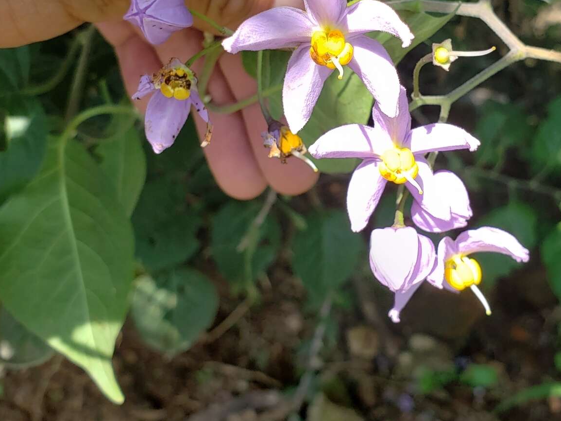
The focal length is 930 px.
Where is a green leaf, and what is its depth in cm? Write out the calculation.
Pixel: (64, 261)
Edges: (52, 141), (112, 400)
Size in the image = √((112 - 52)² + (400 - 141)²) = 266 px
Physical size ≈ 9.6 cm
Depth = focal length × physical size / size in the image = 930 × 9.6 / 266 = 33.6 cm
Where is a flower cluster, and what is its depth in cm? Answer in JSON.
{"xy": [302, 87], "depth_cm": 24.2}
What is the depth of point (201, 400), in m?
0.548
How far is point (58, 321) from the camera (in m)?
0.325
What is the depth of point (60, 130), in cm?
38.0
